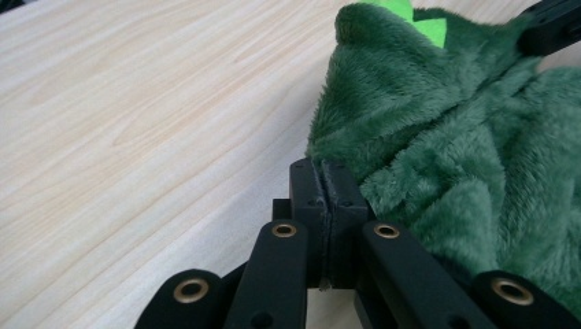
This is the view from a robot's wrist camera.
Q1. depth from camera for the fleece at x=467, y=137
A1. Roughly 100 millimetres.

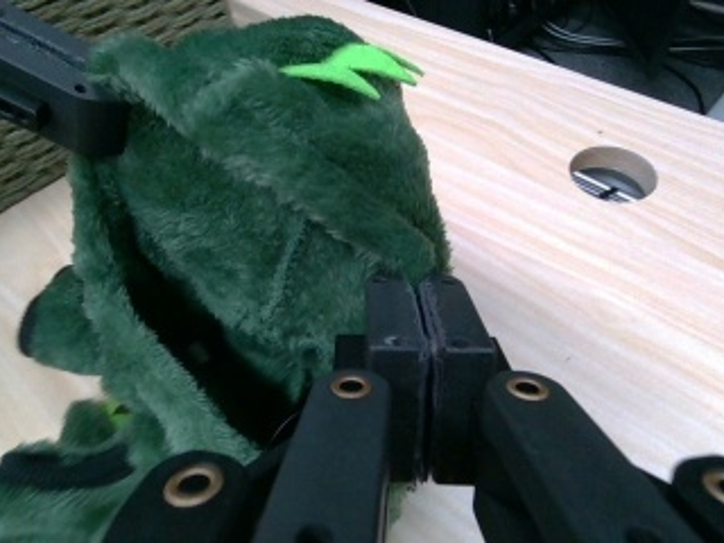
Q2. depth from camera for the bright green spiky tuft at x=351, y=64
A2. Roughly 97 millimetres.

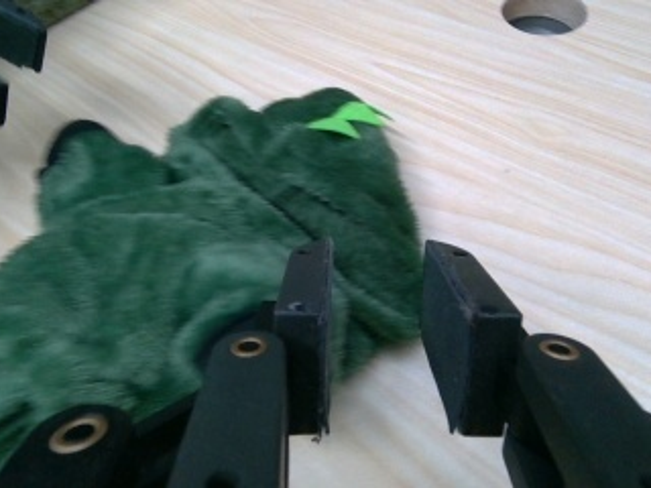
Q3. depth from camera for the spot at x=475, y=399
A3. Roughly 75 millimetres.

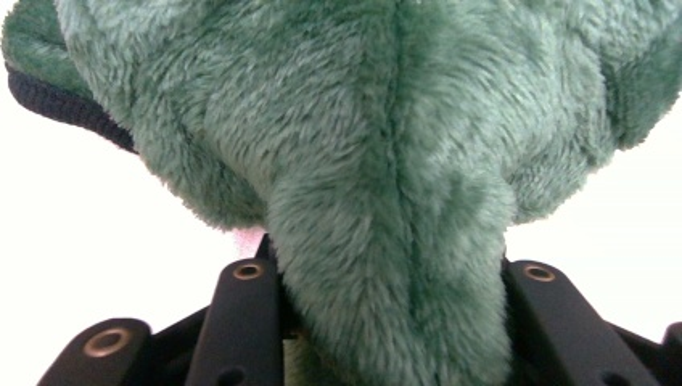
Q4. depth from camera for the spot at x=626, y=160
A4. Roughly 132 millimetres.

